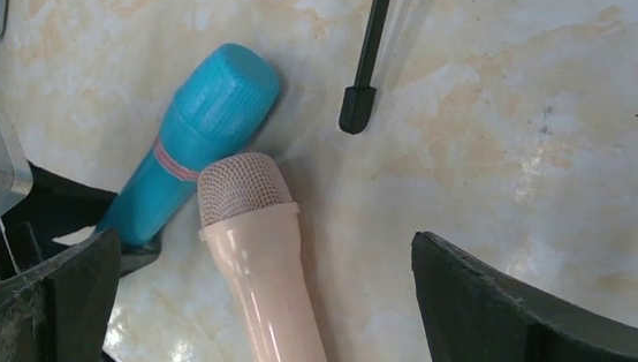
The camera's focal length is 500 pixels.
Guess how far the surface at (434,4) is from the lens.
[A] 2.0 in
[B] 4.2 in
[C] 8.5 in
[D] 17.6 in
[C]
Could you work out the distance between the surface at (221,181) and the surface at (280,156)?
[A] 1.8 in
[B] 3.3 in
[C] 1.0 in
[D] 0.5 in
[A]
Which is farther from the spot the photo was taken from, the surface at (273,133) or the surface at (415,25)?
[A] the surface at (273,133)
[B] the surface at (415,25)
[A]
